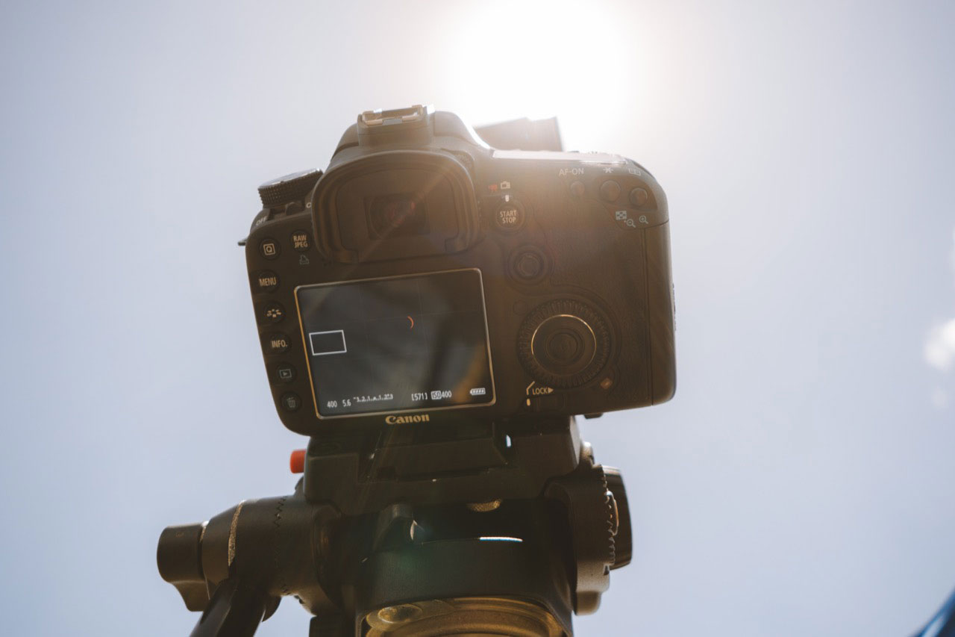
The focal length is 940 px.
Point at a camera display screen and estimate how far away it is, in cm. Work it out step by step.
Position in the image: (396, 343)
Endpoints: (304, 344), (486, 340)
Size in pixels = √((486 − 304)² + (344 − 340)²) = 182 px
True size ≈ 6.3 cm
Depth = focal length × true size / size in pixels = 940 × 6.3 / 182 = 32.5 cm
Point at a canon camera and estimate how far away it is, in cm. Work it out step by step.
Position in the image: (459, 282)
Endpoints: (249, 278), (669, 282)
Size in pixels = √((669 − 249)² + (282 − 278)²) = 420 px
True size ≈ 14.6 cm
Depth = focal length × true size / size in pixels = 940 × 14.6 / 420 = 32.7 cm
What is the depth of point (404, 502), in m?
0.324
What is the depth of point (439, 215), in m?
0.316
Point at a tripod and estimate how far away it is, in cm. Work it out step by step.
Position in the image: (416, 535)
Endpoints: (160, 570), (627, 509)
Size in pixels = √((627 − 160)² + (570 − 509)²) = 471 px
True size ≈ 16.2 cm
Depth = focal length × true size / size in pixels = 940 × 16.2 / 471 = 32.3 cm
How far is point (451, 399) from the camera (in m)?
0.331
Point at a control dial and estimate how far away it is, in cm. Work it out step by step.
Position in the image: (563, 343)
Endpoints: (518, 346), (609, 340)
Size in pixels = √((609 − 518)² + (346 − 340)²) = 91 px
True size ≈ 3.2 cm
Depth = focal length × true size / size in pixels = 940 × 3.2 / 91 = 33.1 cm
